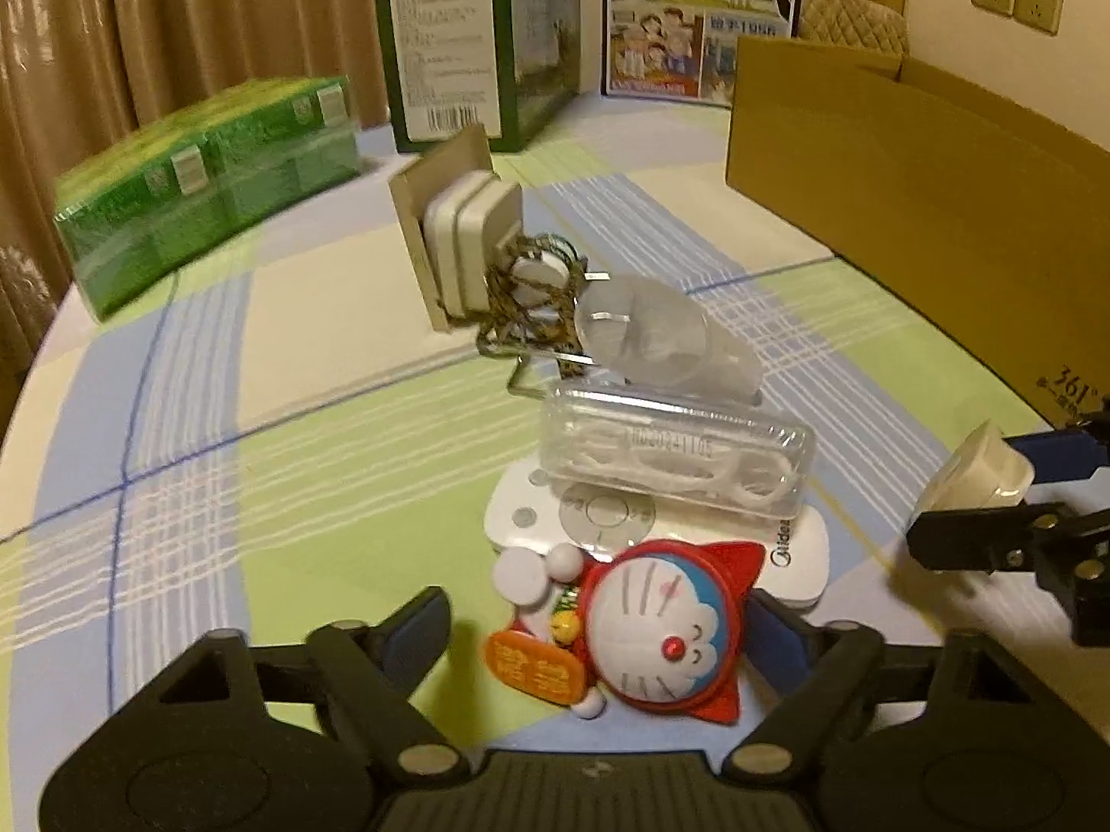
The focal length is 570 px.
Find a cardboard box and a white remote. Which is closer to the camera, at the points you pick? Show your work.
Cardboard box: at (1002, 225), depth ≈ 21.7 cm
White remote: at (536, 511), depth ≈ 18.7 cm
Compare the depths: 18.7 < 21.7
Closer to the camera: white remote
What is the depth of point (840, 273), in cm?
32.6
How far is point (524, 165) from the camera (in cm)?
43.2
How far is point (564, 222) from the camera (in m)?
0.36
